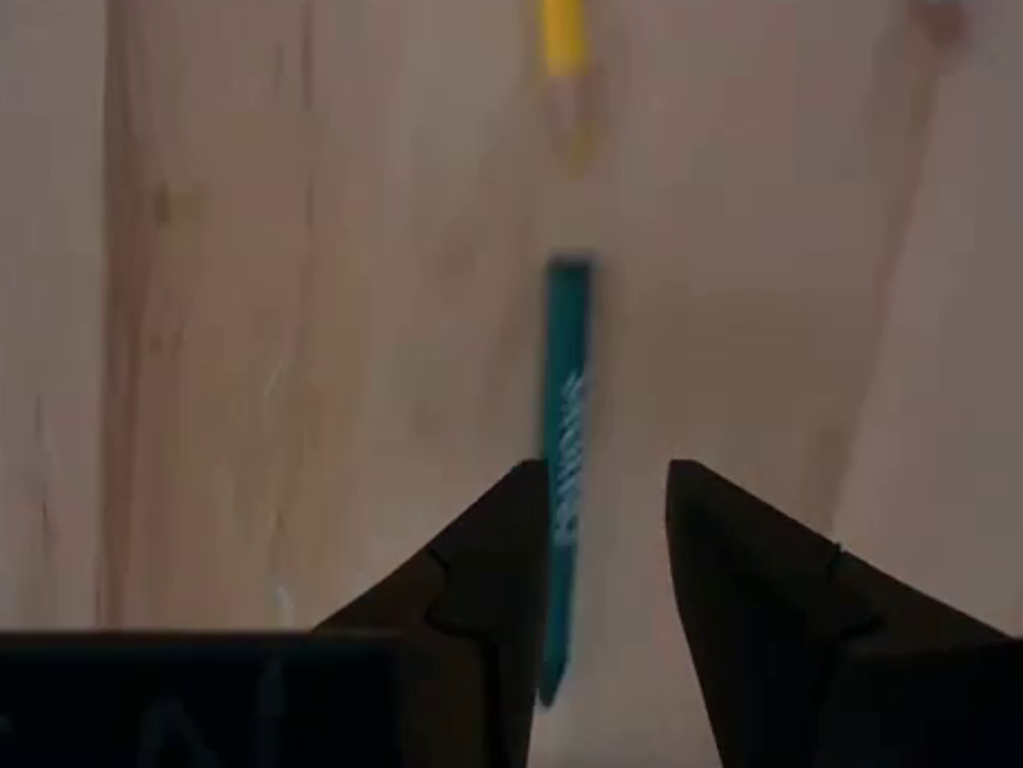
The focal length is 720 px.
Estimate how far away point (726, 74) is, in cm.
12.1
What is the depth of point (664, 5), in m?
0.12
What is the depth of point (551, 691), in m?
0.14
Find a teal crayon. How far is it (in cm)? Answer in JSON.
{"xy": [571, 269], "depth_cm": 12.4}
